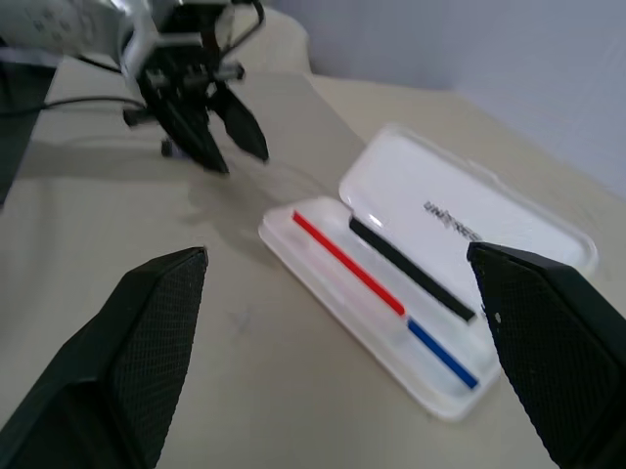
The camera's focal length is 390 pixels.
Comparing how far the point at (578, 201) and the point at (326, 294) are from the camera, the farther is the point at (578, 201).
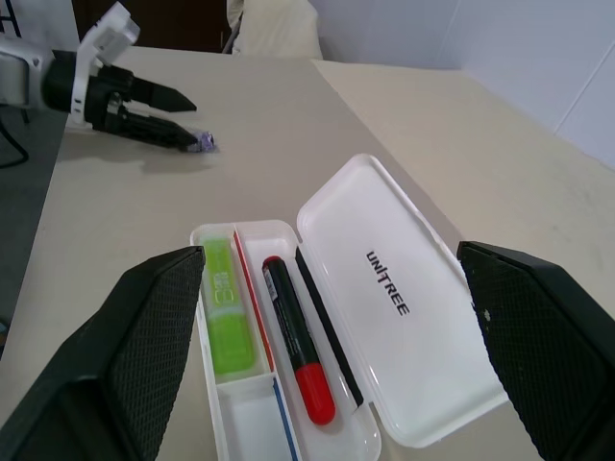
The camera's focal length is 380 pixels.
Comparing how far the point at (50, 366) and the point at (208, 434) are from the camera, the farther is the point at (208, 434).
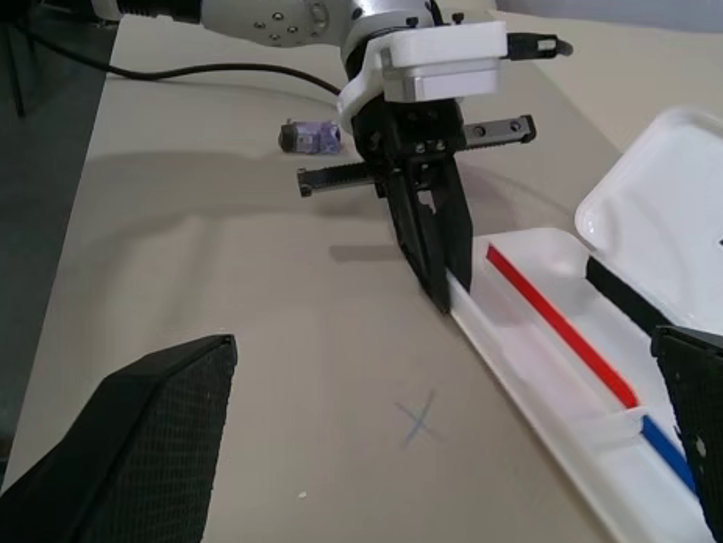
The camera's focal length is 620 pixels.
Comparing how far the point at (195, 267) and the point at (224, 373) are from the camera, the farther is the point at (195, 267).
